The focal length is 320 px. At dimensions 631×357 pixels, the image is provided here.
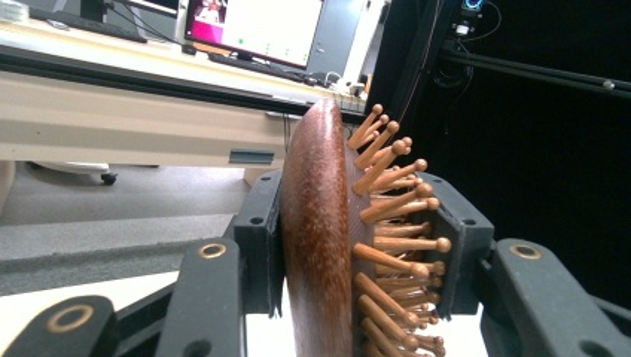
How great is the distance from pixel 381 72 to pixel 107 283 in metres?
1.16

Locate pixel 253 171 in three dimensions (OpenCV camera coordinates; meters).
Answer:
(-0.375, -0.043, 1.953)

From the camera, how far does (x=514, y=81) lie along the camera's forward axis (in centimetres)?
112.6

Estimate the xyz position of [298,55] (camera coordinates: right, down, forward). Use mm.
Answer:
(-89, -626, 1640)

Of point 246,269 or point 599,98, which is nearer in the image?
point 246,269

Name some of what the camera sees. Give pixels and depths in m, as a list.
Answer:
- hairbrush [328, 246]: 0.071 m

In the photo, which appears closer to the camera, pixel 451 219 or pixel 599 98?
pixel 451 219

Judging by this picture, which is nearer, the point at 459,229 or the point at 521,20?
the point at 459,229

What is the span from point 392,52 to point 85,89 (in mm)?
1066

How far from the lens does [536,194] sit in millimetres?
1090

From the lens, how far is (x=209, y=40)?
1439mm

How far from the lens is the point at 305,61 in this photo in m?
1.67

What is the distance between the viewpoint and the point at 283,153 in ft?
5.00

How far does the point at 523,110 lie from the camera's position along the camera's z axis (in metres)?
1.11

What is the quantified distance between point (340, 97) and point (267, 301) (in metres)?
1.49

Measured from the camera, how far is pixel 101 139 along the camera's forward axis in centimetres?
112.2

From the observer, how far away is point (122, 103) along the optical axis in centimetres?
109.7

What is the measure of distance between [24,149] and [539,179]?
5.537ft
